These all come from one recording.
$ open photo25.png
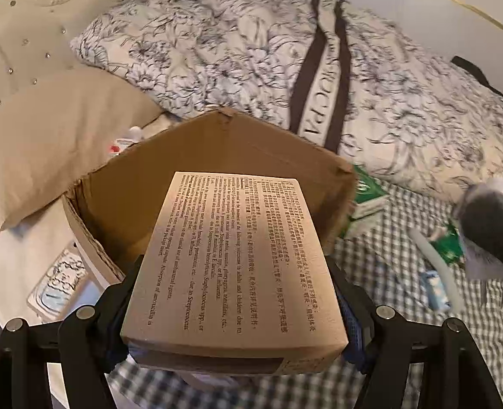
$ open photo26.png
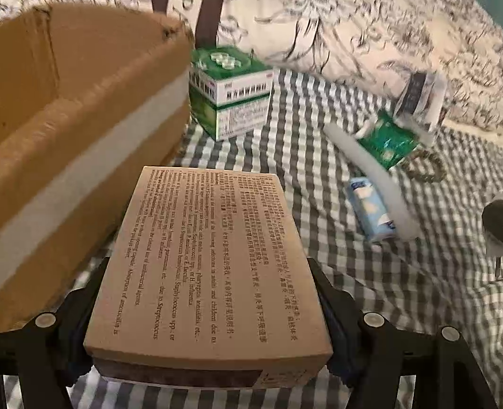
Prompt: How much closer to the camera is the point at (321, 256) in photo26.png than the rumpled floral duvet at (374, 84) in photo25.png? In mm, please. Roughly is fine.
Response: 254

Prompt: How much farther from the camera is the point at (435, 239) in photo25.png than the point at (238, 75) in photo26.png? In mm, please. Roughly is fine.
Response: 115

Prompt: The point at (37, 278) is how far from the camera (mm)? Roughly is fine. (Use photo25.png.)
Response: 278

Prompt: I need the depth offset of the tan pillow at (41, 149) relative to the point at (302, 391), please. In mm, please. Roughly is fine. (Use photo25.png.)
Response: 104

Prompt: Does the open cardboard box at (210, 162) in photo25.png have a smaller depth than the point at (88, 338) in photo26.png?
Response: no

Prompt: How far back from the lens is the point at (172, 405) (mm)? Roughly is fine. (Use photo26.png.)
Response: 160

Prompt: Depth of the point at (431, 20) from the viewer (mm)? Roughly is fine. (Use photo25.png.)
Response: 778

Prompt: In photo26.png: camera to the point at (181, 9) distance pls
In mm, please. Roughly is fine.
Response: 375

